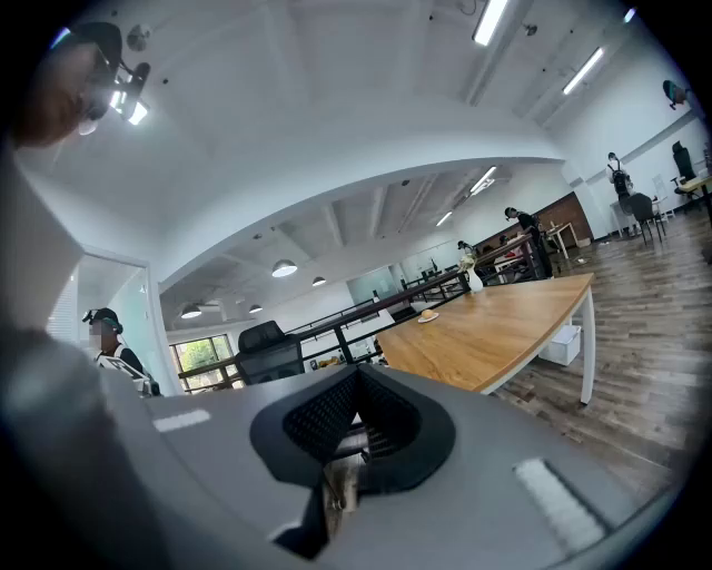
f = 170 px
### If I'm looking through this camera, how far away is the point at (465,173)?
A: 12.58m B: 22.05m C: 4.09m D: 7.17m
C

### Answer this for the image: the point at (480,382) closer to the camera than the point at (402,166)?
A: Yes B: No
A

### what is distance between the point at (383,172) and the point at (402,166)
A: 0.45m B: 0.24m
B

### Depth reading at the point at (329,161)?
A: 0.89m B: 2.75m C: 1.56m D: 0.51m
C

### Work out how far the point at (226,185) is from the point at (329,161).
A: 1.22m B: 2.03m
A

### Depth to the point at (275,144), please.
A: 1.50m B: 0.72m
A

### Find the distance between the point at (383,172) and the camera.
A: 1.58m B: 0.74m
A

